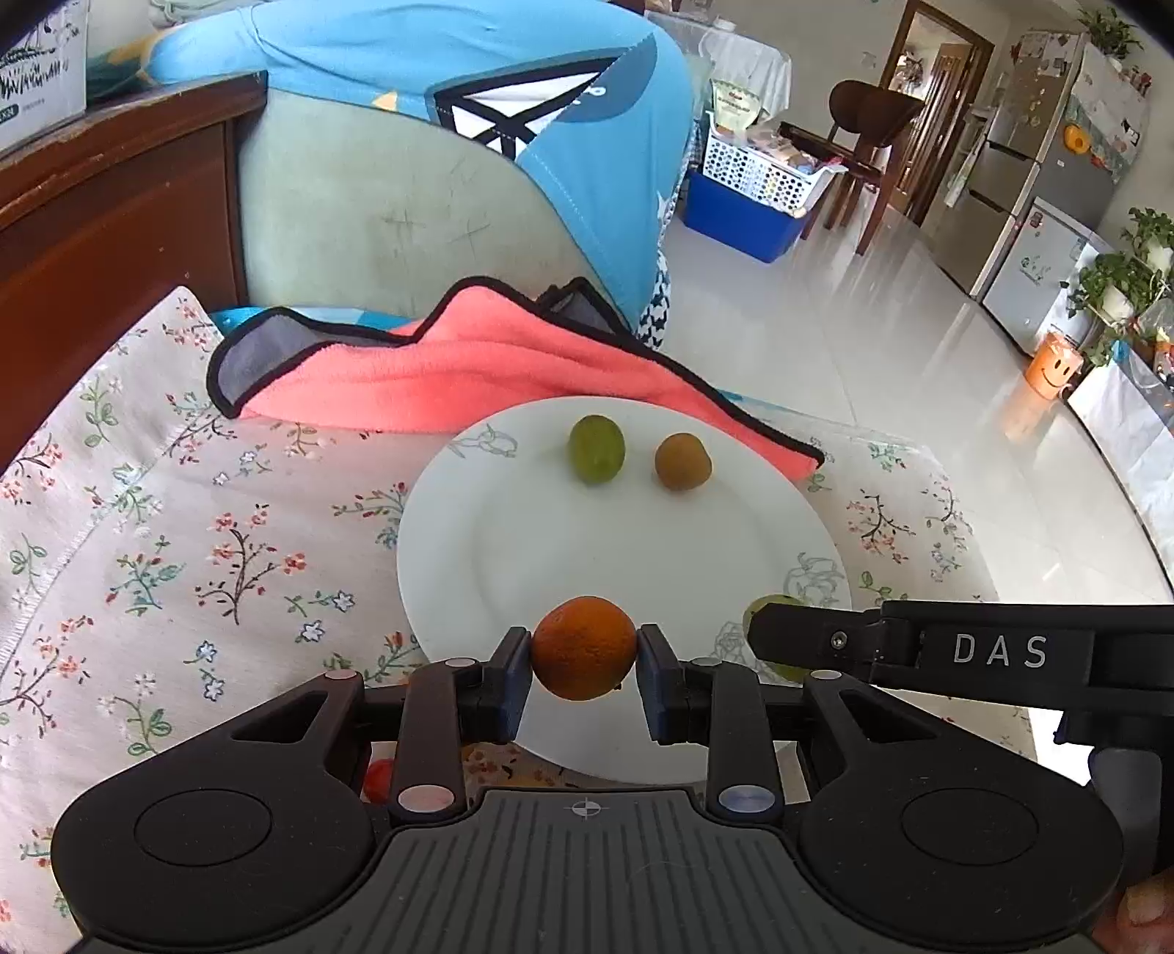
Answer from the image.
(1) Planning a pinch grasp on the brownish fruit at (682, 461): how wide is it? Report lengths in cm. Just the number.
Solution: 2.8
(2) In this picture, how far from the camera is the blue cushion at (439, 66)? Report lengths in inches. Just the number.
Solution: 9.3
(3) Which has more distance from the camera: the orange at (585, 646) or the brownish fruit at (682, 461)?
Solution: brownish fruit
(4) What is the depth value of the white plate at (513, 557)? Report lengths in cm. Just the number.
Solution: 23.0
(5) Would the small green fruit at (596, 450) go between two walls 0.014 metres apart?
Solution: Nope.
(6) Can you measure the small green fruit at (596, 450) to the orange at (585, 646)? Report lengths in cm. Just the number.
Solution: 13.2
